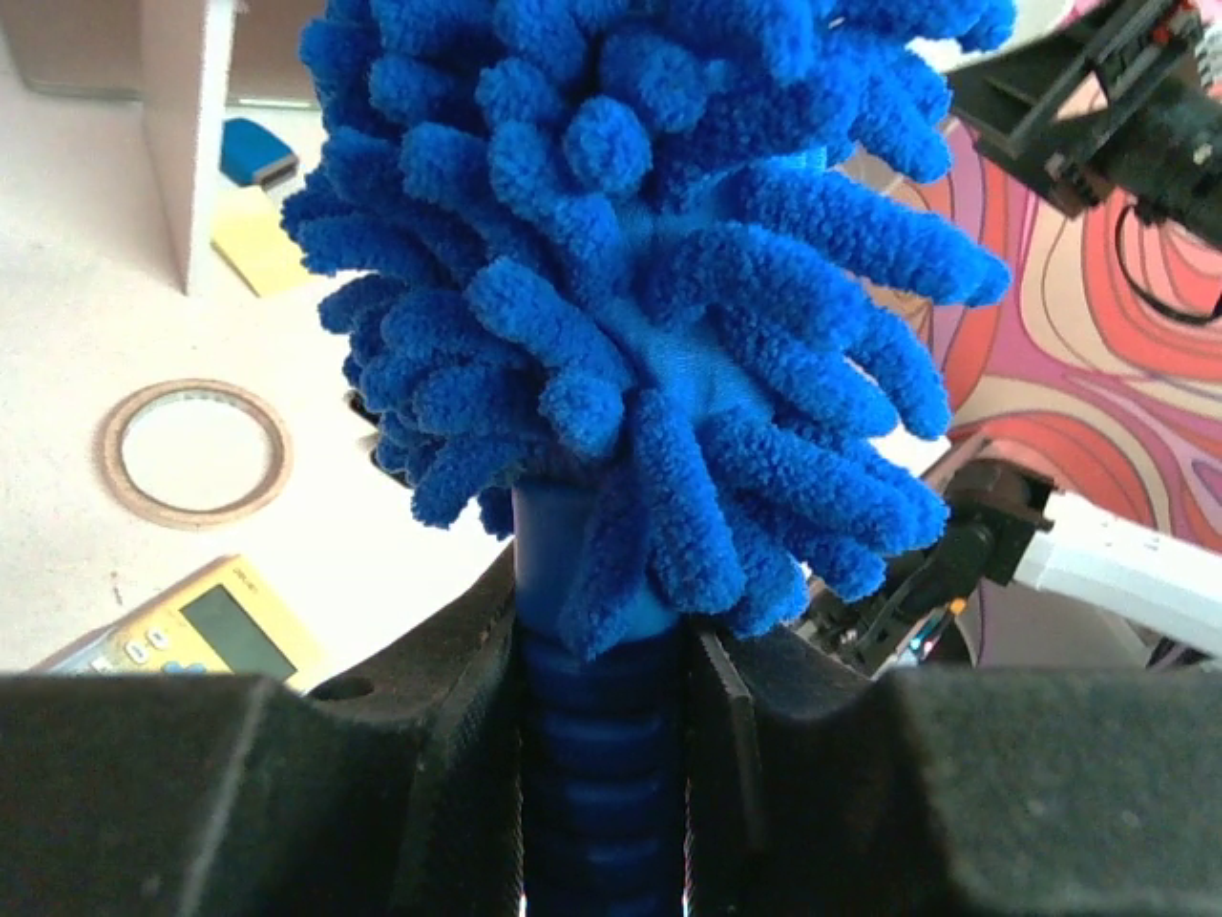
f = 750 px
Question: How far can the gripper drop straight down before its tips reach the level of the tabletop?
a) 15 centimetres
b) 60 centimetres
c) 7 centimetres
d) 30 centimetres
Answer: d)

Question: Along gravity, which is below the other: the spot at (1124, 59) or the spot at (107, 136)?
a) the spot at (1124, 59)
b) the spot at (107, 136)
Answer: b)

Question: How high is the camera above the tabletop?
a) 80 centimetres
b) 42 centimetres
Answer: b)

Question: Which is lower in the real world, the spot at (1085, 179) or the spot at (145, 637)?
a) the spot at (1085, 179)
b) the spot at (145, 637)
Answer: b)

